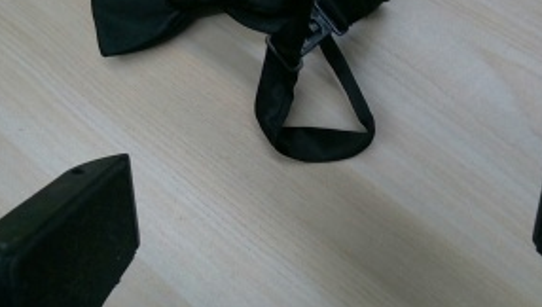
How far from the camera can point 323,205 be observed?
0.164 metres

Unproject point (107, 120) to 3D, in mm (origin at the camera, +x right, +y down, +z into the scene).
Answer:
(-73, -15, 189)

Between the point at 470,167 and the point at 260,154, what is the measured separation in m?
0.083

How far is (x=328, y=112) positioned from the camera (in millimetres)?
169

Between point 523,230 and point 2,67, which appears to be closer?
point 523,230

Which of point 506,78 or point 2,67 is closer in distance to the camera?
point 506,78

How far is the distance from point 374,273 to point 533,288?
57 mm

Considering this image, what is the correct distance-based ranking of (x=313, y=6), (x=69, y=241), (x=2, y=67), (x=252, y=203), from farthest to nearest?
1. (x=2, y=67)
2. (x=252, y=203)
3. (x=313, y=6)
4. (x=69, y=241)

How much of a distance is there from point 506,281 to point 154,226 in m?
0.139

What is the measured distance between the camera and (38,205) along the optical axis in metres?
0.072

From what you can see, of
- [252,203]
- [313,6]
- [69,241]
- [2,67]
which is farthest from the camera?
[2,67]

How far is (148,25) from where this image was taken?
18.1 centimetres

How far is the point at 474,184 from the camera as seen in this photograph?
0.153m

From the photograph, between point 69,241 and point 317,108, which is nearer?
point 69,241

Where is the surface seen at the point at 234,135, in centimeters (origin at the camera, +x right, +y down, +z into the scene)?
(-1.5, -0.8, 17.5)

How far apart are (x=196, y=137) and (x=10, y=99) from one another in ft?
0.312

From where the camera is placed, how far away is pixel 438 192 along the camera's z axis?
0.156 meters

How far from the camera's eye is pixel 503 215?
0.150m

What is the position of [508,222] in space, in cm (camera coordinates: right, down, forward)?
(8.9, 2.6, 14.9)

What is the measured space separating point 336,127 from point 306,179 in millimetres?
24

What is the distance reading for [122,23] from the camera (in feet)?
0.602

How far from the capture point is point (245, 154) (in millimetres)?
173

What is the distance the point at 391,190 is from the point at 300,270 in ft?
0.155
